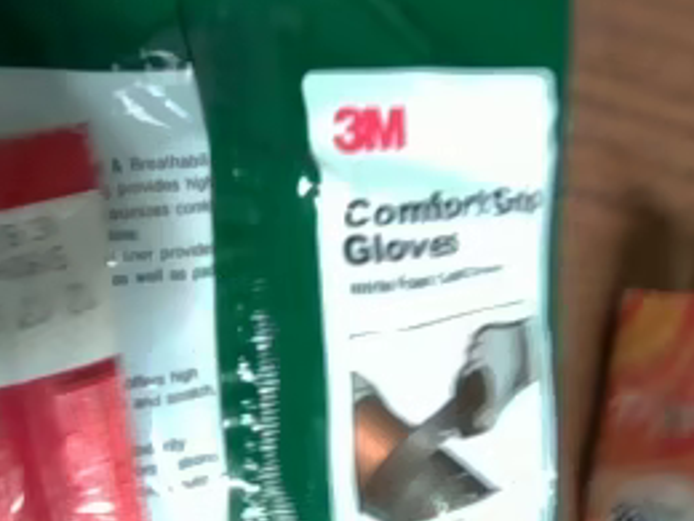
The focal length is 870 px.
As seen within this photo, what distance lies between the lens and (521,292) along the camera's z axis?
177 mm

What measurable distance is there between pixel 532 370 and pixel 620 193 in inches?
3.55

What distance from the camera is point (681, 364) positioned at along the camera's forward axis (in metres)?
0.226

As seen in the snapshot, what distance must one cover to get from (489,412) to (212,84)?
8.6cm

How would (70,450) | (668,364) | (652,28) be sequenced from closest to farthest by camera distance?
(70,450)
(668,364)
(652,28)

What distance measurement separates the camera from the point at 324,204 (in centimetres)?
14.5

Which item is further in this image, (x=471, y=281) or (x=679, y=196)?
(x=679, y=196)

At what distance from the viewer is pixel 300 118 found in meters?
0.142

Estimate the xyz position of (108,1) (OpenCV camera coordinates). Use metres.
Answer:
(-0.035, -0.037, 0.125)

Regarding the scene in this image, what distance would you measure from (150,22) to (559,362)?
154 millimetres

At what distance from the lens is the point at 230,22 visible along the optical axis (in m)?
0.134

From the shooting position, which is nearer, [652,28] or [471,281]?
[471,281]

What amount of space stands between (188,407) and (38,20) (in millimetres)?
61

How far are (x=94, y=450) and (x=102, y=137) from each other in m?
0.045

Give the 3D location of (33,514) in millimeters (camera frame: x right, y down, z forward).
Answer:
(-45, 36, 122)

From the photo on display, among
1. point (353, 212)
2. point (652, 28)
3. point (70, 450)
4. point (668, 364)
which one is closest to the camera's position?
point (70, 450)

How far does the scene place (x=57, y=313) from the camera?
12.2 centimetres

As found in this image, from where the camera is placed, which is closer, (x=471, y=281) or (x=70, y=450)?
(x=70, y=450)

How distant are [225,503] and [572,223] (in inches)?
5.47

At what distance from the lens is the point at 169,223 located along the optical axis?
5.15 inches

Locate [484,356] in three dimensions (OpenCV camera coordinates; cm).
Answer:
(2.7, 1.9, 17.2)

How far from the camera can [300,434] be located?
0.148 meters

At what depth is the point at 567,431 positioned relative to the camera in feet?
0.789
